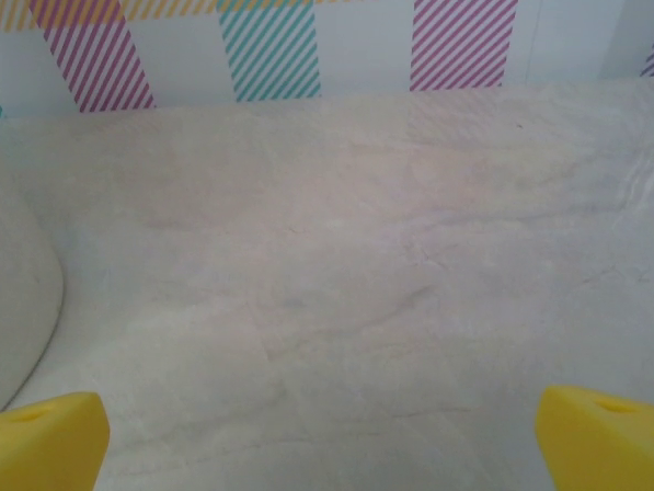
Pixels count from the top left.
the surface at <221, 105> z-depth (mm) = 424
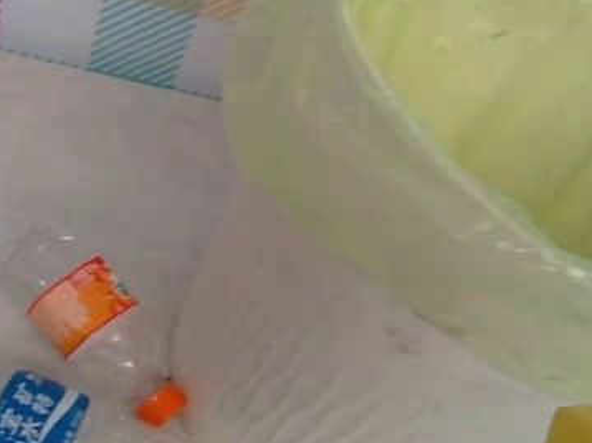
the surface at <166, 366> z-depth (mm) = 453
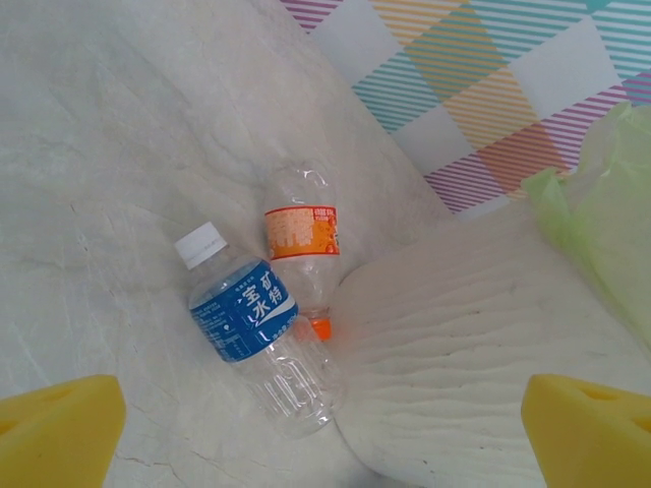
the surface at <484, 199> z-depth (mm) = 612
